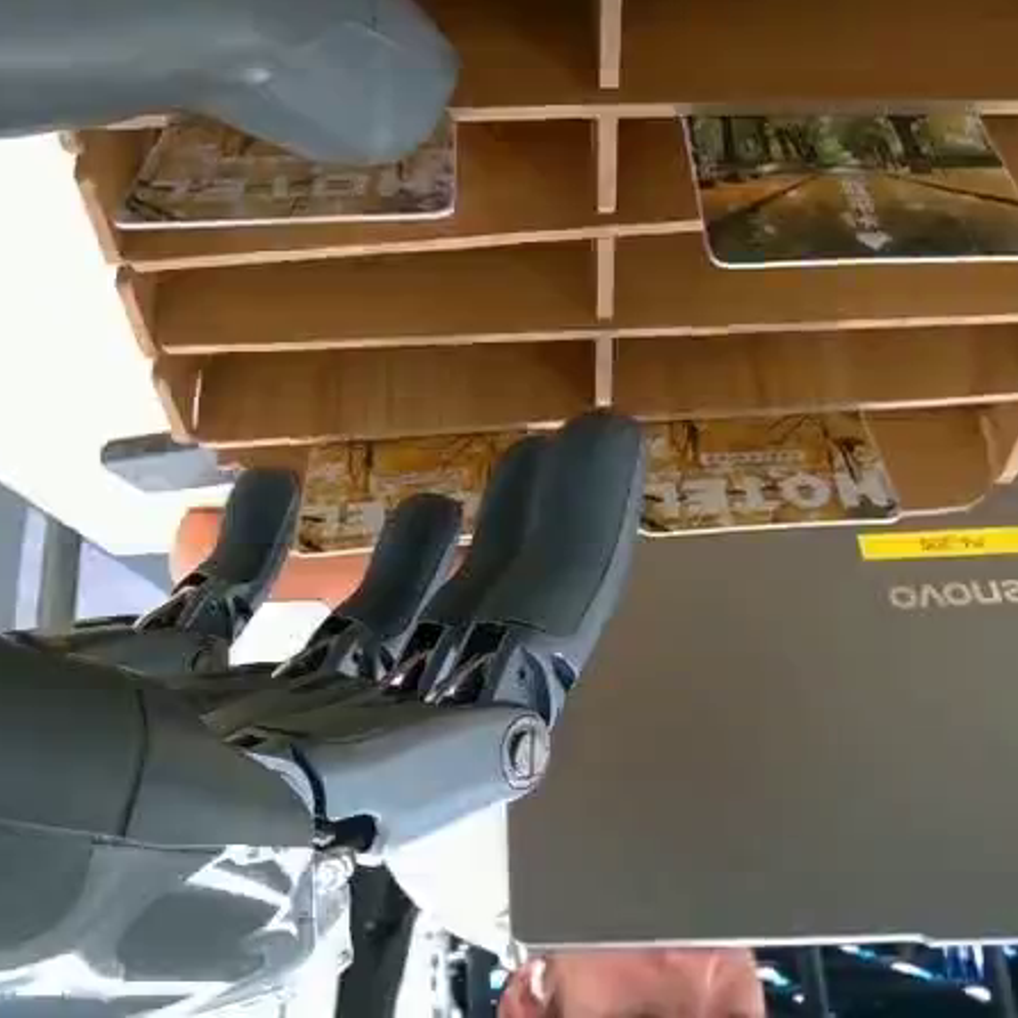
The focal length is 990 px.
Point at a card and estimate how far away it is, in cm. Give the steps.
Location: (827, 190)
Opposite edges: (700, 193), (1017, 188)
Span in pixels = sqrt((1017 - 700)**2 + (193 - 188)**2) = 317 px
Actual span ~ 5.3 cm
Distance = focal length * actual span / span in pixels = 990 * 5.3 / 317 = 16.6 cm
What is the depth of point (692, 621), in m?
0.37
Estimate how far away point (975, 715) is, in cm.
34.2
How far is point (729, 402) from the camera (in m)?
0.23
